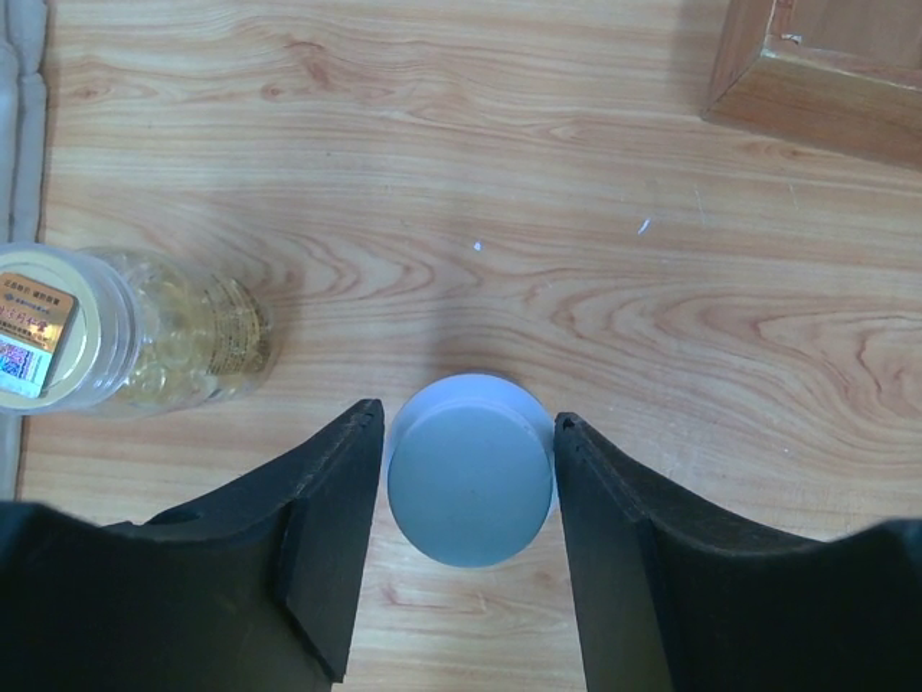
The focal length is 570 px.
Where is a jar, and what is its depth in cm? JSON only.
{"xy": [113, 332], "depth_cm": 13.4}
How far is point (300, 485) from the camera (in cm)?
9.0
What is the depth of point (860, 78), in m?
0.166
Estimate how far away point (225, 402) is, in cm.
22.2
